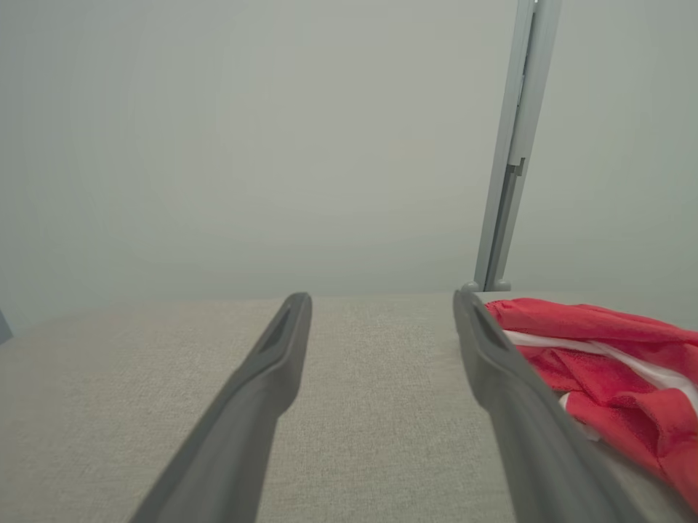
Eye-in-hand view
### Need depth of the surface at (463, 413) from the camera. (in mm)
Approximately 264 millimetres.

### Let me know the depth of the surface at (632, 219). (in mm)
Approximately 719 millimetres.

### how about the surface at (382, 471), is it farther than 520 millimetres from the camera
No.

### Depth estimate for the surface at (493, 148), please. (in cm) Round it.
Approximately 65 centimetres.

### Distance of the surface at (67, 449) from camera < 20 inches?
Yes.

